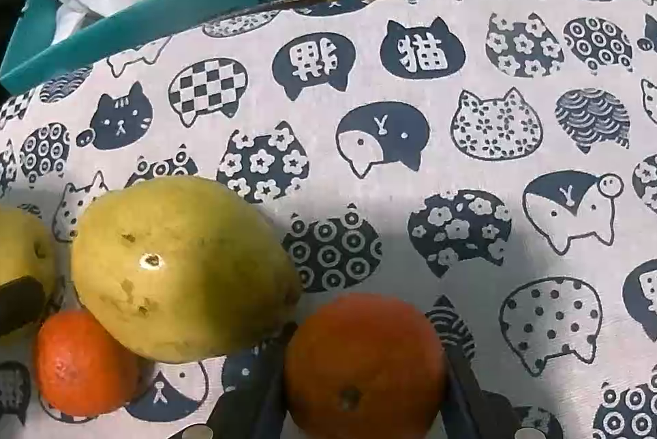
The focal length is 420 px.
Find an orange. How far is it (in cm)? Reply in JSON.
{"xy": [364, 373], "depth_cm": 9.2}
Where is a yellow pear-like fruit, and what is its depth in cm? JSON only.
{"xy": [182, 268], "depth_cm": 11.0}
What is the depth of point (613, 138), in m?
0.166
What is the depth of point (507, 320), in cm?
15.0
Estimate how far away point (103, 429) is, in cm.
14.4
